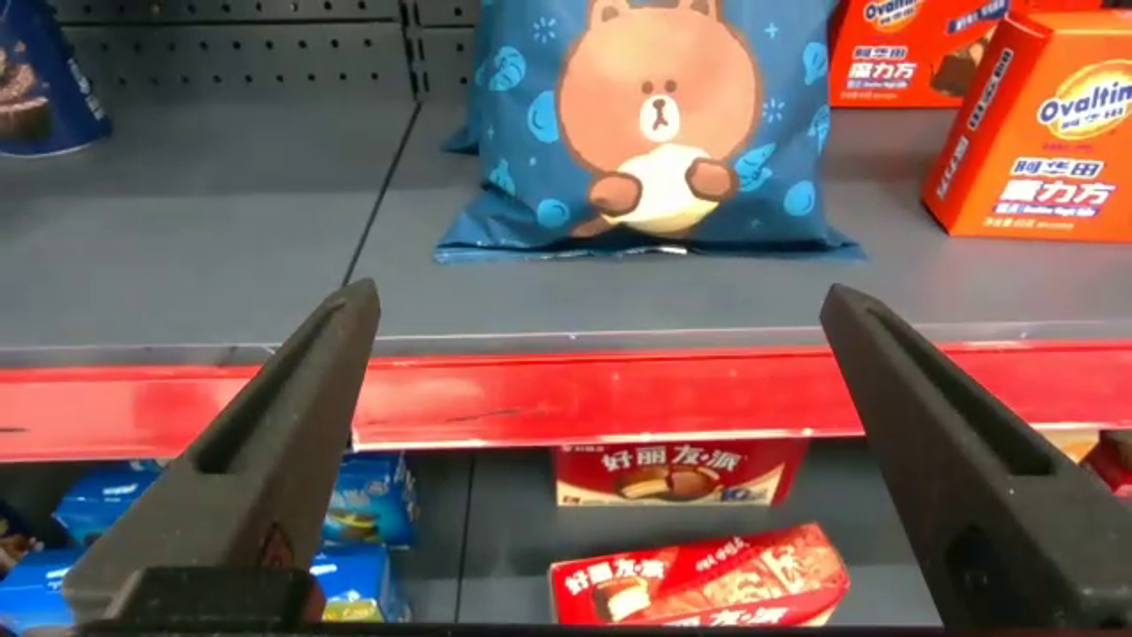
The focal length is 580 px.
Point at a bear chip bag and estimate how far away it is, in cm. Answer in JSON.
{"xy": [655, 99], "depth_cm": 24.4}
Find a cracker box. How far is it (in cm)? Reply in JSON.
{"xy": [1032, 174], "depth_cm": 27.9}
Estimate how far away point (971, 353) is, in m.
0.24
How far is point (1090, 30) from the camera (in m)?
0.24
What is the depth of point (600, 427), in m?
0.26
